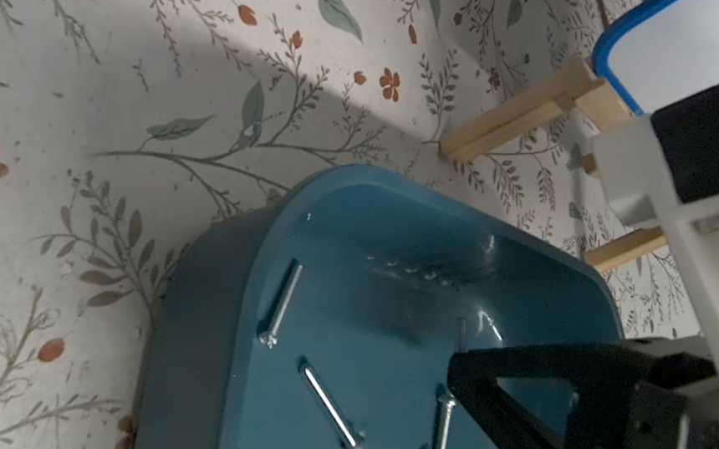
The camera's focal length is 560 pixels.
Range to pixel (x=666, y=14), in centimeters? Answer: Around 24.6 centimeters
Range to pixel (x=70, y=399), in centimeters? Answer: Around 16.0 centimeters
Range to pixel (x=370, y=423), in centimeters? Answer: Around 25.1 centimeters
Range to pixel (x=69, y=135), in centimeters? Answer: Around 16.1 centimeters
